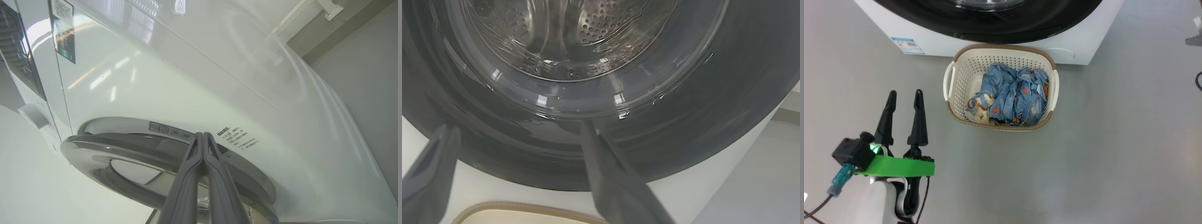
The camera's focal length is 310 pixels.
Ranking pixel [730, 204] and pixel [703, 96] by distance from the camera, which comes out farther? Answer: pixel [730, 204]
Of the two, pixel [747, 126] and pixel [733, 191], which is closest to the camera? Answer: pixel [747, 126]
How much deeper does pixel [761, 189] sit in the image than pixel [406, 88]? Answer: 68.8 centimeters
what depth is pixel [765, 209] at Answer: 91.9 centimeters
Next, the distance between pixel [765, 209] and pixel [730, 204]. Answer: 10.4 centimeters
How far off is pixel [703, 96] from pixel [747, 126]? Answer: 5.8 centimeters
